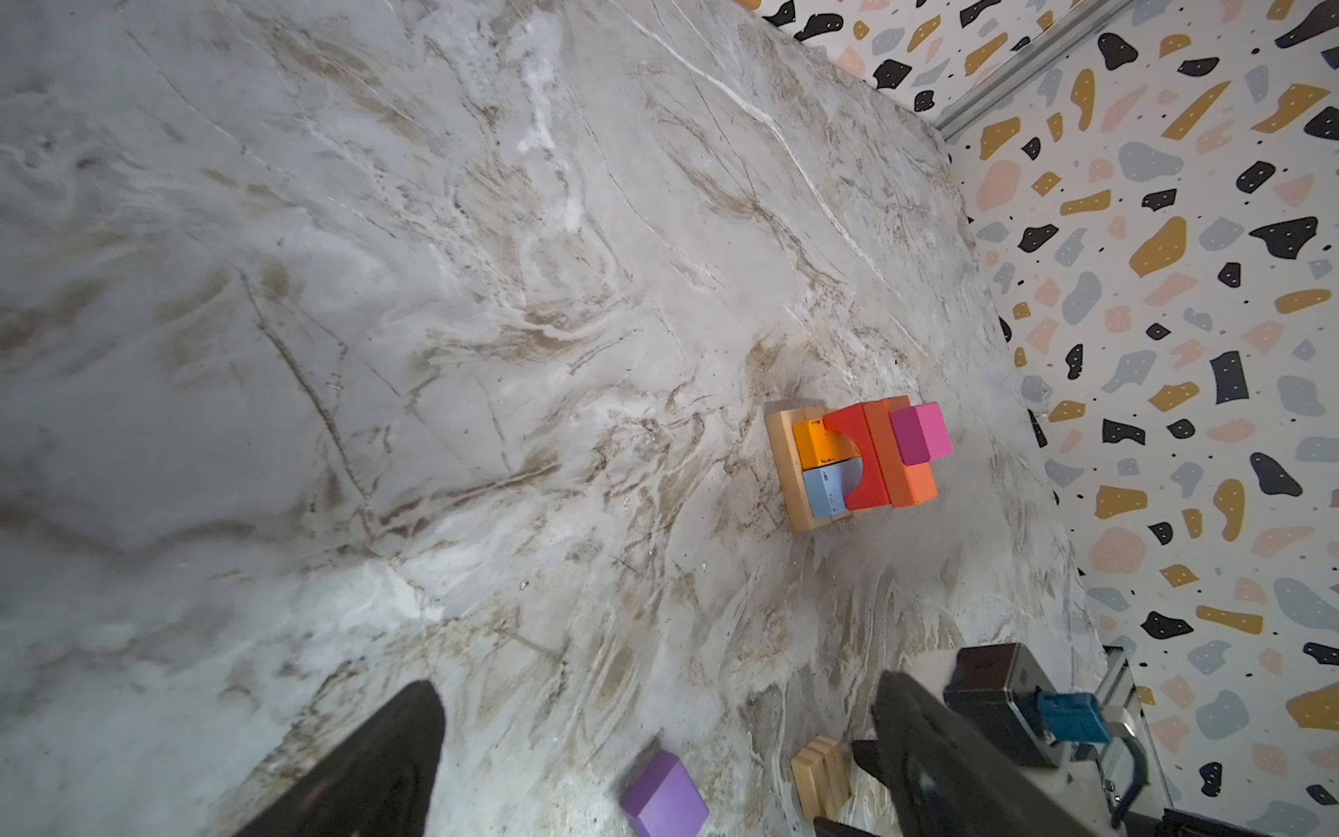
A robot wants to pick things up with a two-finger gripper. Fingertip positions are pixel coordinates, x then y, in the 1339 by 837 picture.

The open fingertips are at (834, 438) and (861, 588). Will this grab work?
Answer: No

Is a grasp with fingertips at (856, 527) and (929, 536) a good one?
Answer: No

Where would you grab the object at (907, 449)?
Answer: [[870, 385], [899, 526]]

